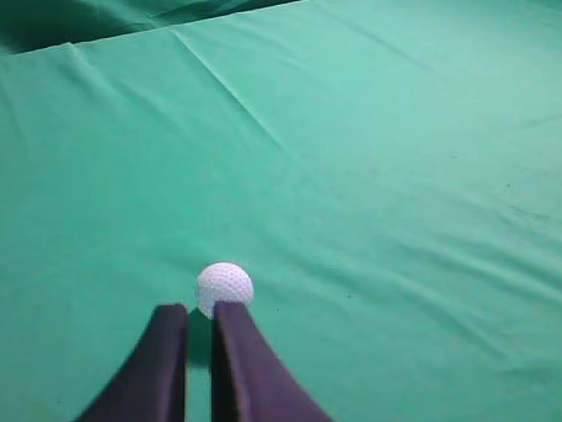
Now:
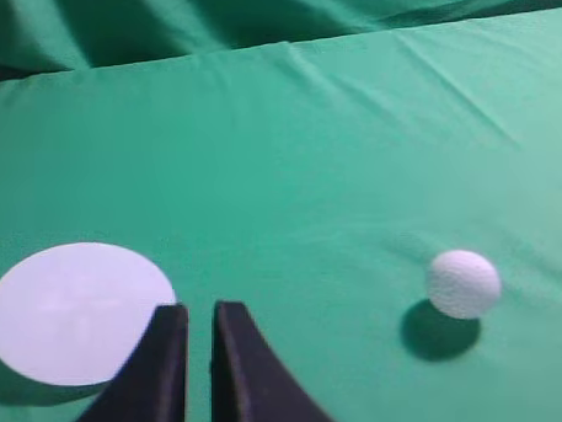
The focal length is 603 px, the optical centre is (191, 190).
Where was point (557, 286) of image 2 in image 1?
[303, 276]
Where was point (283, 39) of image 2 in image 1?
[66, 41]
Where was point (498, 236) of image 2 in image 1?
[259, 235]
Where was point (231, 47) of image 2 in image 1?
[14, 50]
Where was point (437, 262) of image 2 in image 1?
[202, 276]
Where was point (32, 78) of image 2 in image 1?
out of view
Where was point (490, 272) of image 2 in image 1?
[242, 281]
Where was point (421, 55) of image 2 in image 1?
[196, 54]
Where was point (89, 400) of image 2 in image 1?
out of view
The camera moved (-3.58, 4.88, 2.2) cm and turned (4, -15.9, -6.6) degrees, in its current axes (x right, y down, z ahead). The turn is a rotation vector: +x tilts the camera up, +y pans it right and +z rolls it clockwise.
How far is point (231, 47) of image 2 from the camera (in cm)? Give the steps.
Same point in image 1: (14, 50)
Lens distortion: small
With the camera's turn undone = (14, 50) rotated by (-4, 15.9, 6.6) degrees = (201, 89)
Disparity in y = 89 - 47 = 42 px
Pixels from centre = 89 - 190 = -101 px
Depth = (focal length · move down - pixels from centre · move ahead) / disparity = (603 · 4.88 - (-101) · 2.2) / 42 = (2942.64 - (-222.2)) / 42 = 3164.84 / 42 = 75.4 cm
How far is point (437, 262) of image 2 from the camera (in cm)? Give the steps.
Same point in image 1: (202, 276)
Lens distortion: small
With the camera's turn undone = (202, 276) rotated by (-4, 15.9, 6.6) degrees = (362, 335)
Disparity in x = 362 - 437 = -75 px
Pixels from centre = 362 - 191 = 171 px
Depth = (focal length · move right - pixels from centre · move ahead) / disparity = (603 · (-3.58) - 171 · 2.2) / (-75) = (-2158.74 - 376.2) / (-75) = -2534.94 / (-75) = 33.8 cm
